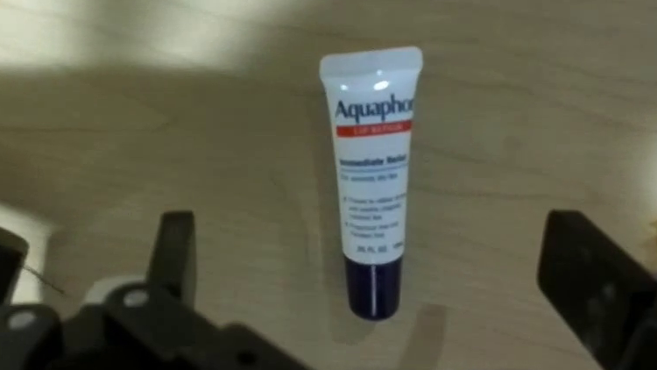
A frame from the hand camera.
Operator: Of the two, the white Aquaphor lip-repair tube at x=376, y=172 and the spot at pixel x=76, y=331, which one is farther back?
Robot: The white Aquaphor lip-repair tube at x=376, y=172 sits farther back.
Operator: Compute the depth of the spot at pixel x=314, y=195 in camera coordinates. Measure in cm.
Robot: Its depth is about 20.9 centimetres.
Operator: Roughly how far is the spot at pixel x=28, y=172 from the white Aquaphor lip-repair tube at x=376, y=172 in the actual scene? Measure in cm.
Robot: About 11.1 centimetres apart.
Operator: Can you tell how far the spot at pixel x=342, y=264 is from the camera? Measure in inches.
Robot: 8.6 inches or so.
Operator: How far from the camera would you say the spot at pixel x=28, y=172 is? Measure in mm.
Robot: It's 198 millimetres away.
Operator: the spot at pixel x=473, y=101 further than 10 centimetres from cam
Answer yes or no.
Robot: yes
